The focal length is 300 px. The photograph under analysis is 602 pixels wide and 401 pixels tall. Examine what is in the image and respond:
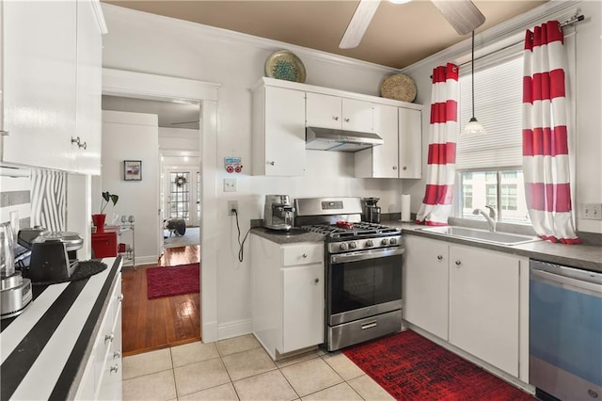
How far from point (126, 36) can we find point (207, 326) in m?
2.43

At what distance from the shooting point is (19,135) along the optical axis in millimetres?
839

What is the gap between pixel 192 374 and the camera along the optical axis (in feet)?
7.05

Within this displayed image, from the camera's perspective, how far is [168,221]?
8117 millimetres

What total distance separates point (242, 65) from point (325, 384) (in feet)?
8.68

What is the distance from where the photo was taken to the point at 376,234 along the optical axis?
100 inches

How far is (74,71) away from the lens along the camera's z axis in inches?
53.2

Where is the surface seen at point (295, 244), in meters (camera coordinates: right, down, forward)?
(-0.04, 0.32, 2.25)

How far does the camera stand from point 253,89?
9.02ft

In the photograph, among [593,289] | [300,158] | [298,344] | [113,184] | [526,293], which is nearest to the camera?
[593,289]

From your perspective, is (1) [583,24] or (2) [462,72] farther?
(2) [462,72]

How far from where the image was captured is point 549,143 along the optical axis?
2160mm

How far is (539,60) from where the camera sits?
2209 mm

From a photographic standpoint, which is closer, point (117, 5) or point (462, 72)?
point (117, 5)

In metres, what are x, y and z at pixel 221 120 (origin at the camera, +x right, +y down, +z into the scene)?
(-0.70, -0.70, 2.66)

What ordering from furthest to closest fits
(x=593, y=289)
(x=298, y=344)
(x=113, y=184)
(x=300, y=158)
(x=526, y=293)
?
1. (x=113, y=184)
2. (x=300, y=158)
3. (x=298, y=344)
4. (x=526, y=293)
5. (x=593, y=289)

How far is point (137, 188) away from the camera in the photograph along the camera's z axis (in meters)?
5.21

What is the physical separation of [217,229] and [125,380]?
123 centimetres

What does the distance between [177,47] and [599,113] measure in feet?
10.3

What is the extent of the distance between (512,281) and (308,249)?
4.38 feet

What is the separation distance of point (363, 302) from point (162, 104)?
4296mm

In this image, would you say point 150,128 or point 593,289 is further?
point 150,128

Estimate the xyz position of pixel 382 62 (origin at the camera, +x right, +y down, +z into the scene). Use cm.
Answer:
(89, -150, 331)
